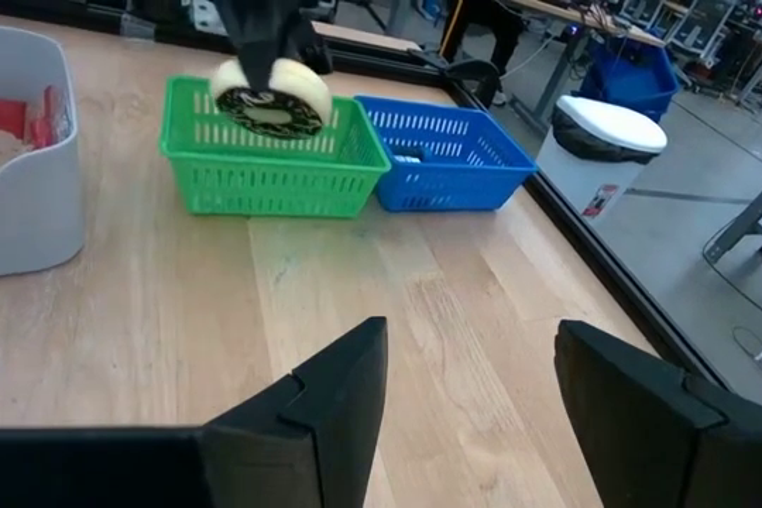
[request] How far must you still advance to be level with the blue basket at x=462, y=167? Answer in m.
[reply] 0.289 m
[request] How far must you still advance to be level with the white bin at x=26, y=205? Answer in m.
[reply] 0.119 m
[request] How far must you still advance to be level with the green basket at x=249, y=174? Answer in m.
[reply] 0.212 m
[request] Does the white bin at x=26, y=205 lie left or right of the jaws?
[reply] left
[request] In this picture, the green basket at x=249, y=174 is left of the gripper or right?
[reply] left
